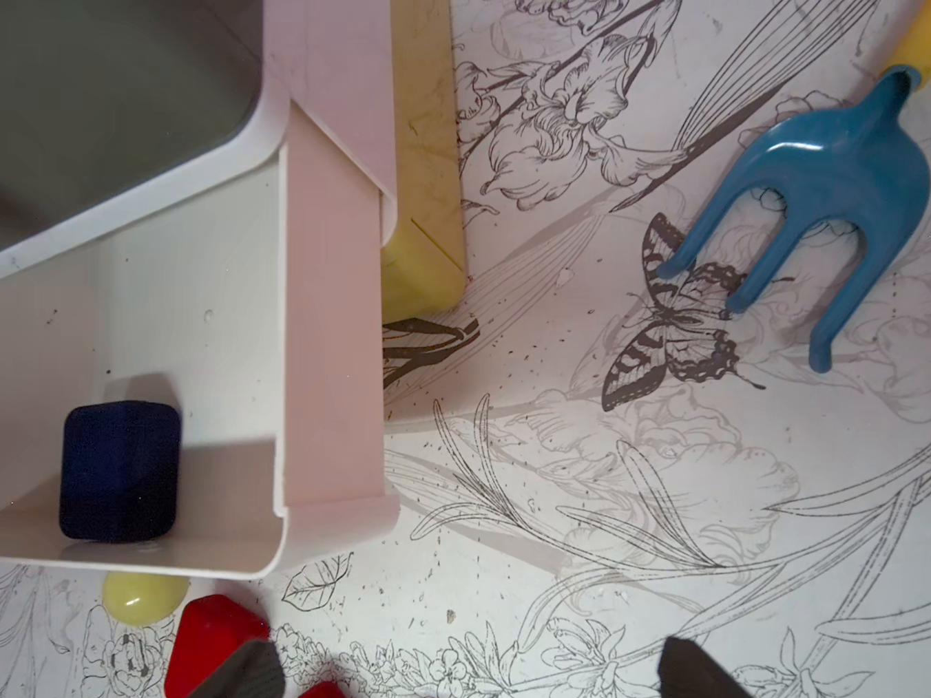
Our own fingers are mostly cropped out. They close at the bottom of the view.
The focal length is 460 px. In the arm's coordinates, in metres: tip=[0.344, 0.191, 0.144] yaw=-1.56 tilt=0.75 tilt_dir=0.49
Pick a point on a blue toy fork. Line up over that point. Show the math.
Blue toy fork: pixel (820, 193)
Where the gripper would land: (587, 574)
Gap right in the picture ≈ 0.104 m
Gap up in the picture ≈ 0.149 m
Picture right, in the arm's axes = (cos(yaw), sin(yaw)) = (cos(-1.56), sin(-1.56)) = (0.011, -1.000)
Picture up, in the arm's axes = (-sin(yaw), cos(yaw)) = (1.000, 0.011)
Move = gap right × picture right + gap up × picture up = 0.104 × (0.011, -1.000) + 0.149 × (1.000, 0.011) = (0.150, -0.102) m
New position = tip + move = (0.344, 0.191) + (0.150, -0.102) = (0.494, 0.089) m
Length of the move = √(0.150² + (-0.102)²) = 0.181 m
Lined up already (within 0.02 m)? 0.181 ≥ 0.02, so no
